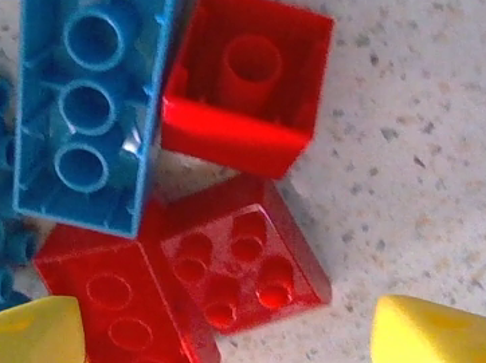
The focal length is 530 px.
Is it false that the blue brick near (101, 7) sits right of the photo's centre? yes
In image pixel coordinates, with x growing rightward, does the red lego near (240, 98) have a smaller x value than the blue brick near (101, 7)? no
